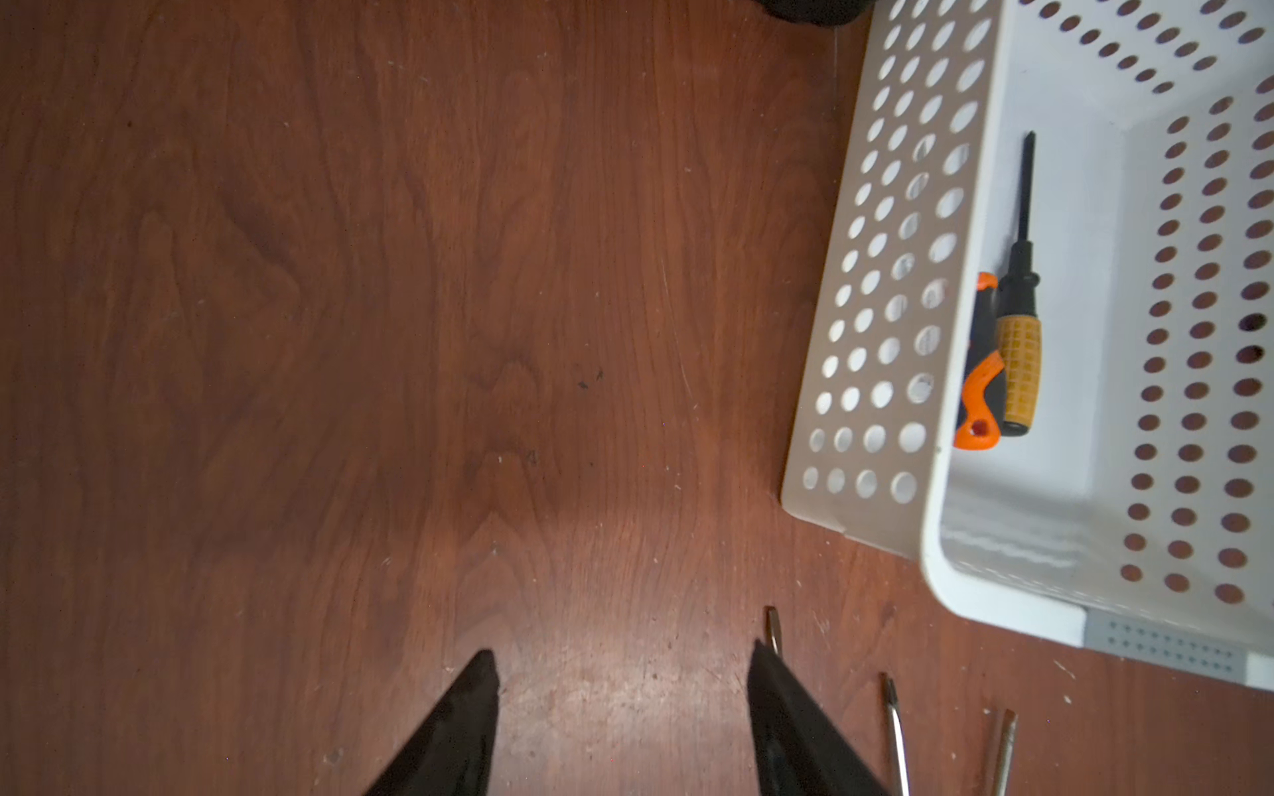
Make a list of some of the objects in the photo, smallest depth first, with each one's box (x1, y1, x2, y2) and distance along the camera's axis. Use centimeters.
orange black tool: [954, 273, 1007, 450]; 20.8 cm
yellow black screwdriver: [996, 131, 1042, 436]; 22.4 cm

